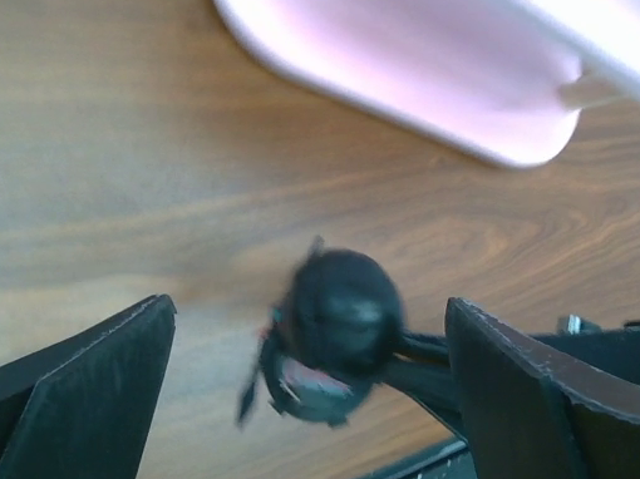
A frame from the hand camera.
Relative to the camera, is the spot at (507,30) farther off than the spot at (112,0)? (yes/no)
Yes.
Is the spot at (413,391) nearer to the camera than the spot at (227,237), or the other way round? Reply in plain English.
The spot at (413,391), by the look of it.
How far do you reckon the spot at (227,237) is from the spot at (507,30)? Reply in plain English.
About 12.9 inches.
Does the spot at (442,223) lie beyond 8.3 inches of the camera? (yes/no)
Yes.
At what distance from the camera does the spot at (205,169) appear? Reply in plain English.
13.7 inches from the camera.
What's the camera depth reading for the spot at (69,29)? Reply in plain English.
Its depth is about 12.2 inches.
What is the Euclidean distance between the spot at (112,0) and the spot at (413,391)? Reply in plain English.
They're about 12.1 inches apart.
